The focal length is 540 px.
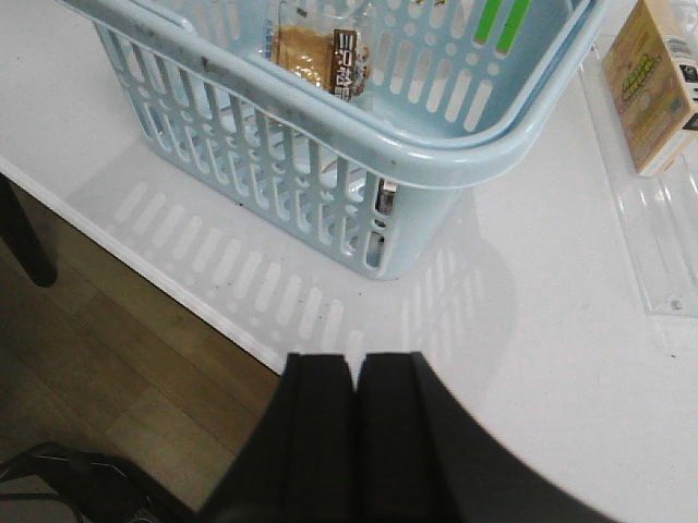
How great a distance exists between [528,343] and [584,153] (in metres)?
0.216

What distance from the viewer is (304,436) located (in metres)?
0.085

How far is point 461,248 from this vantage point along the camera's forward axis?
44.4 centimetres

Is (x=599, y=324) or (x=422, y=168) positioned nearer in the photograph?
(x=422, y=168)

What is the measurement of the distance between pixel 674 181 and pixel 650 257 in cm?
9.9

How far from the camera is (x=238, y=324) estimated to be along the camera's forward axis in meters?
0.390

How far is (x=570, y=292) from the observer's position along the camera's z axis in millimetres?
432

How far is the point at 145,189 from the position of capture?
0.444 m

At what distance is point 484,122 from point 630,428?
0.840 feet

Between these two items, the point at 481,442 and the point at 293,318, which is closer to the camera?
the point at 481,442

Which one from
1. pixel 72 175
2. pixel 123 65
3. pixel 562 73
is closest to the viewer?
pixel 562 73

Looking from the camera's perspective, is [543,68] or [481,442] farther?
[543,68]

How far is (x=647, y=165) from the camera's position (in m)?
0.486

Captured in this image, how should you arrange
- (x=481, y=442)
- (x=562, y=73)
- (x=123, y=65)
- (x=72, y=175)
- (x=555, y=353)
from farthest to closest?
1. (x=72, y=175)
2. (x=555, y=353)
3. (x=123, y=65)
4. (x=562, y=73)
5. (x=481, y=442)

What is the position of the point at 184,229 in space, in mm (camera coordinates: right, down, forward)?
(-128, -15, 428)

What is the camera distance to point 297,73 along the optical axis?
0.448 meters

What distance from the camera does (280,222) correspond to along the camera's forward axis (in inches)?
16.53

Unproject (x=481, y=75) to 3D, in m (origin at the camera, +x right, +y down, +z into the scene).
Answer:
(0.108, -0.138, 0.430)

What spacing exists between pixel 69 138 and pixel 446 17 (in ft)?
1.079

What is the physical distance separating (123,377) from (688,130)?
105.2 cm

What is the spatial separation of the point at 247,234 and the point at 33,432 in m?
0.873

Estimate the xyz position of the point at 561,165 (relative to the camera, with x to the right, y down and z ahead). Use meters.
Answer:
(0.201, -0.078, 0.504)

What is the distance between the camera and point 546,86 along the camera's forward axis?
27.7 cm
